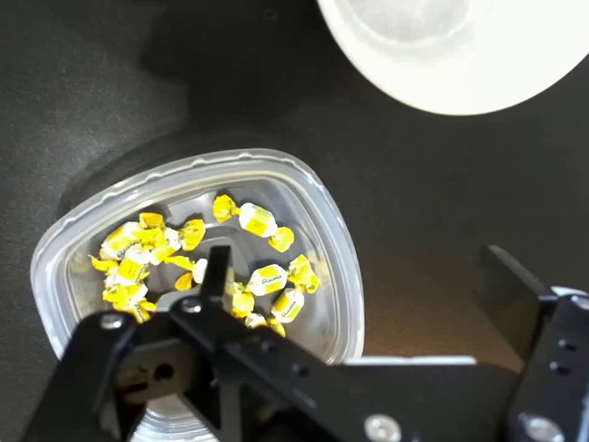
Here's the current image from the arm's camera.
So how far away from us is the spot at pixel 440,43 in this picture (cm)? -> approx. 28.2 centimeters
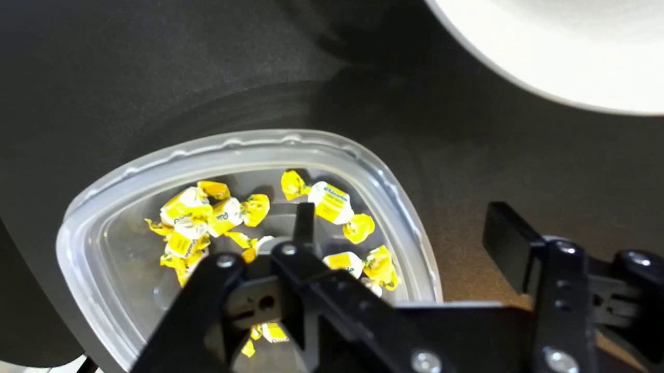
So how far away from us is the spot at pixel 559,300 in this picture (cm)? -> approx. 8.8 centimeters
